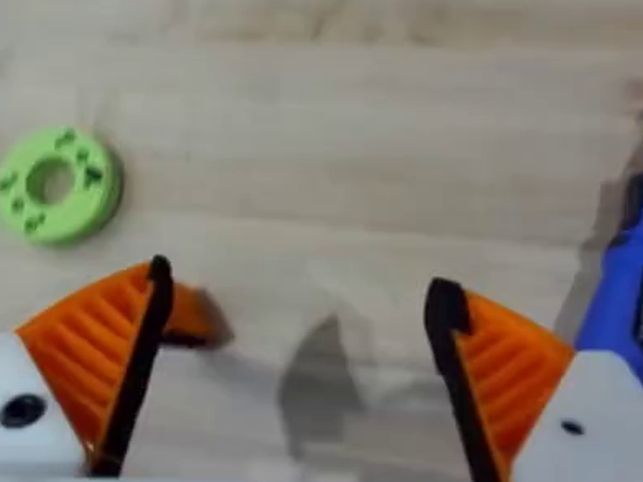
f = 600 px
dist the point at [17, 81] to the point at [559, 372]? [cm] 44.7
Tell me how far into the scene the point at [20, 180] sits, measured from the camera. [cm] 41.5
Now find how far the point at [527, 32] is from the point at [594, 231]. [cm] 14.3
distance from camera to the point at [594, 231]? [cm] 37.8
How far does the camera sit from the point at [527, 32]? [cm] 41.6
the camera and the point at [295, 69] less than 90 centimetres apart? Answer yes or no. yes
